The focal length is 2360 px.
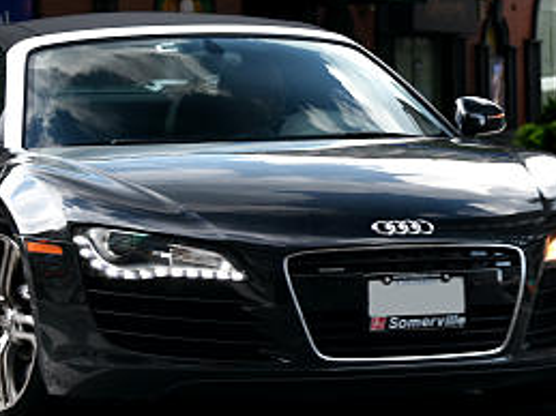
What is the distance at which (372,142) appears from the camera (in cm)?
894

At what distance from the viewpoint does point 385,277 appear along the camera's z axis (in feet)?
25.9

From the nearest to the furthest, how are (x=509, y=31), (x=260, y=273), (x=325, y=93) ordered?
(x=260, y=273), (x=325, y=93), (x=509, y=31)

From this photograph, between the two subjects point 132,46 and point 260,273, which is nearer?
point 260,273

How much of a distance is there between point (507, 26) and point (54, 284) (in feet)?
133

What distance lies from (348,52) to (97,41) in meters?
1.06

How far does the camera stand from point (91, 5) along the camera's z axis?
35.9 m

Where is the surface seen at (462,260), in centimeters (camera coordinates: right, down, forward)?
(63, 18, 801)

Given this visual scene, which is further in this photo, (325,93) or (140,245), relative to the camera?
(325,93)

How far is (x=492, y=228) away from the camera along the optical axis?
8064 mm

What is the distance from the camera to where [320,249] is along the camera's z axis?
25.6 ft

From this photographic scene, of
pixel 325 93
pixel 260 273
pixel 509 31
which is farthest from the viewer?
pixel 509 31

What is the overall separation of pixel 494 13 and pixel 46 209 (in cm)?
3978

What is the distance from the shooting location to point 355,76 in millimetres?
9571

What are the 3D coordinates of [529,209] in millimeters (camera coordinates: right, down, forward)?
(877, 4, 8214)

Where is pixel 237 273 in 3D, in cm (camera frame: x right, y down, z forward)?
(-13, 22, 779)

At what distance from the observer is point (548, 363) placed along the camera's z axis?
8276 millimetres

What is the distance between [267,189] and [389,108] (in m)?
1.53

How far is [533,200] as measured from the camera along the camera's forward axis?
27.2 feet

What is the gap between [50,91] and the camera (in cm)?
925

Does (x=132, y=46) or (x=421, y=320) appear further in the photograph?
(x=132, y=46)

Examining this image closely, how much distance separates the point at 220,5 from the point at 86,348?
1216 inches

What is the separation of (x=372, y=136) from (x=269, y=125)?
1.32ft
